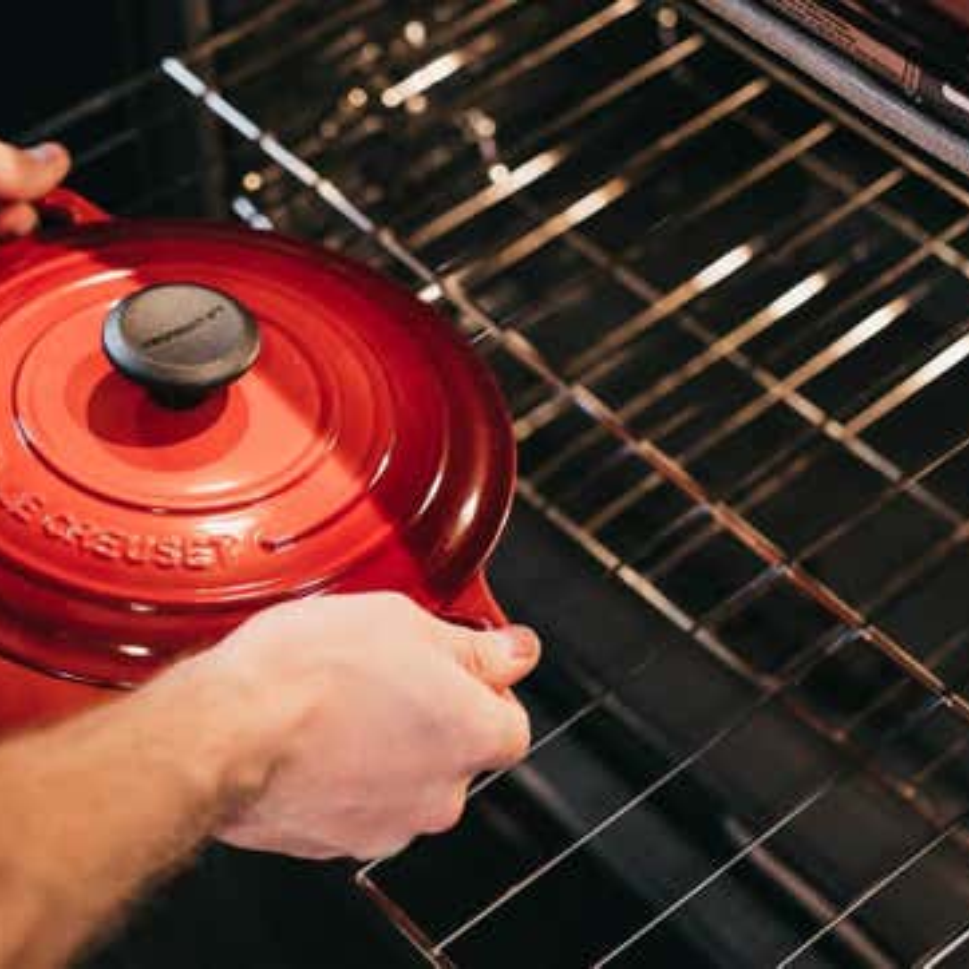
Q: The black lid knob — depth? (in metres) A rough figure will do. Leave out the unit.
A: 1.2
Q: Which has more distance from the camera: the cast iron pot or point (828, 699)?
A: point (828, 699)
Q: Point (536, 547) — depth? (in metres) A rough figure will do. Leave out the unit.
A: 1.5
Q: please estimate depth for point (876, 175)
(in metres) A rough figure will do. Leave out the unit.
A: 1.6
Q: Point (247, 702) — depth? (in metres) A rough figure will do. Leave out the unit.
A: 1.1
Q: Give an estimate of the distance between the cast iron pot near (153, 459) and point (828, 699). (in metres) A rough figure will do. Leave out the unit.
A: 0.4
